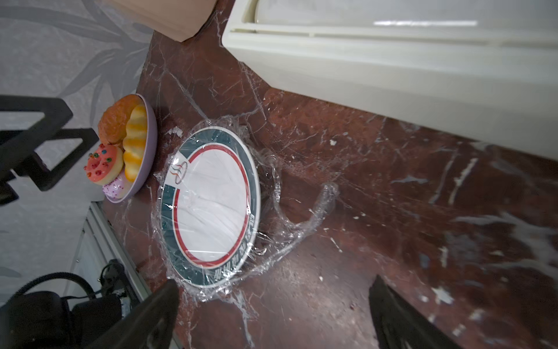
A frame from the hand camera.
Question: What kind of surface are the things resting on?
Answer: They are on a shiny, dark reddish-brown surface with pale marble-like veins.

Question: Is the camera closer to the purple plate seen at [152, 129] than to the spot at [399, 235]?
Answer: no

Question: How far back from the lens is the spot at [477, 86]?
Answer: approximately 3.3 inches

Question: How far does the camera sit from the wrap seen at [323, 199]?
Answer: approximately 7.1 inches

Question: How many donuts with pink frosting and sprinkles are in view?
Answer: One

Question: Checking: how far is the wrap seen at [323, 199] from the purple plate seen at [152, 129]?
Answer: approximately 12.2 inches

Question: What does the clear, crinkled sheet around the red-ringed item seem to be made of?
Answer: Thin clear plastic

